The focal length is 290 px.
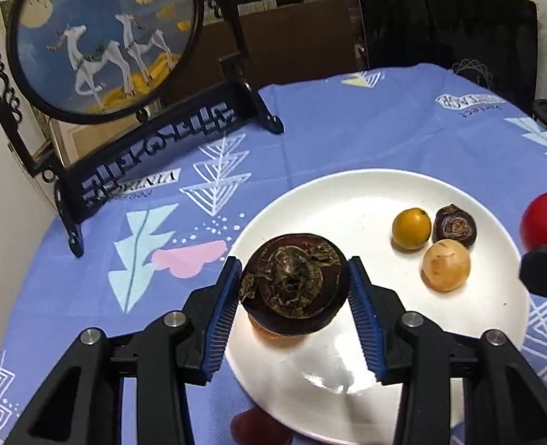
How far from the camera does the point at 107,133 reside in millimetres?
1127

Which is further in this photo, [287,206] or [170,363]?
[287,206]

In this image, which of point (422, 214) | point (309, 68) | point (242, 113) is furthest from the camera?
point (309, 68)

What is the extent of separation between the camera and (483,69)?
89.1 cm

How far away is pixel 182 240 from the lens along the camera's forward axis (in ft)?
1.082

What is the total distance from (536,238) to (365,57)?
3.870 ft

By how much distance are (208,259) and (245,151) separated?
0.204 meters

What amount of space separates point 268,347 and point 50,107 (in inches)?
16.15

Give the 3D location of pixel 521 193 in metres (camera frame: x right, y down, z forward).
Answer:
(0.290, -0.025, 0.248)

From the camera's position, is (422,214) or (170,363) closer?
(170,363)

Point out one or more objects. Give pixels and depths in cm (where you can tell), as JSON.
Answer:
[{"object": "plate", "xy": [344, 204], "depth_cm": 29.2}, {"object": "dark mangosteen", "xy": [295, 281], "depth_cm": 9.9}, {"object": "framed round deer screen", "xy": [106, 24], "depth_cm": 28.3}, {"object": "blue patterned counter", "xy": [320, 119], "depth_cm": 46.1}, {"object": "dark red fruit", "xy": [259, 430], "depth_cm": 15.1}, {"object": "orange fruit", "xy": [278, 333]}]

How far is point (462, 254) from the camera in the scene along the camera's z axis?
19.4 centimetres

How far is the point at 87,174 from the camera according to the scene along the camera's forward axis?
38.3 cm

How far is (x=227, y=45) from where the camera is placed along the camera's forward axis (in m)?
0.975

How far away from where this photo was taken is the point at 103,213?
409 mm

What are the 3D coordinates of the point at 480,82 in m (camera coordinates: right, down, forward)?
(0.912, -0.599, 0.928)

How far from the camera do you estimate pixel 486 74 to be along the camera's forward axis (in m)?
0.902

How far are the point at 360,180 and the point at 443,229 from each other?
0.102 meters
